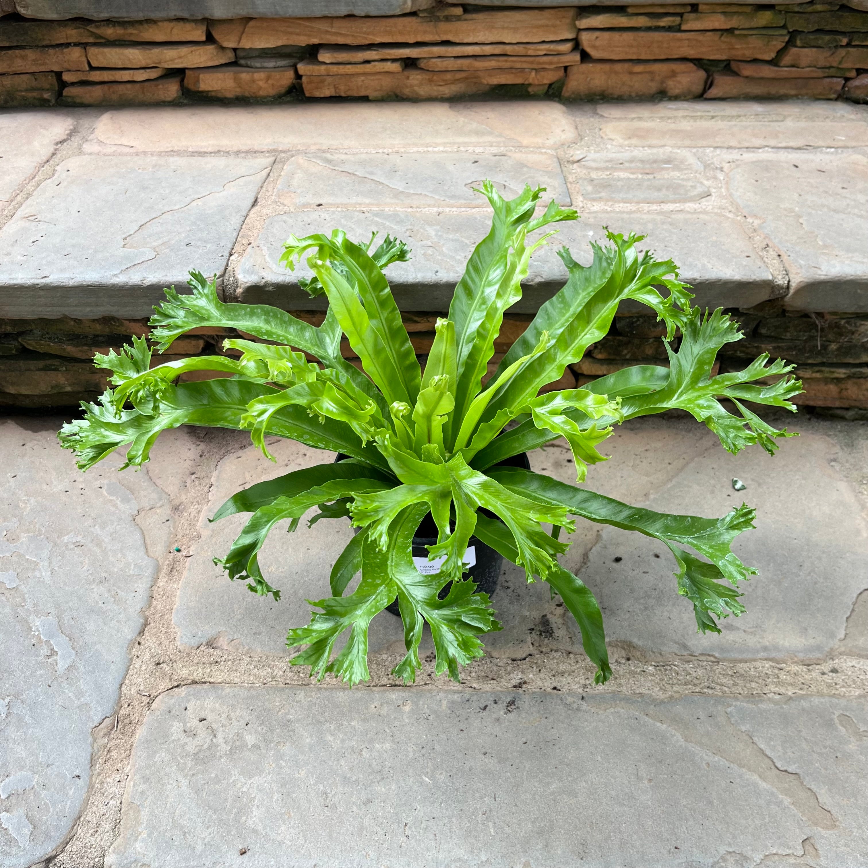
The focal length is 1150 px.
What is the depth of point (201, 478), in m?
1.220
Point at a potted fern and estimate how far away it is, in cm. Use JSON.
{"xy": [444, 432], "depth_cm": 97.6}
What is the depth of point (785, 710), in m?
0.995
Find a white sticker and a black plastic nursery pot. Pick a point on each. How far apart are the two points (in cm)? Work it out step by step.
White sticker: pixel (442, 560), depth ≈ 97.1 cm
Black plastic nursery pot: pixel (475, 546), depth ≈ 99.0 cm
Gap in the image plane ≈ 3.0 cm
Depth gap = 99.0 - 97.1 = 1.9 cm
Straight-line distance = √(gap in the image plane² + depth gap²) = √(3.0² + 1.9²) = 3.6 cm
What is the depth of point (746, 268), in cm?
116.6
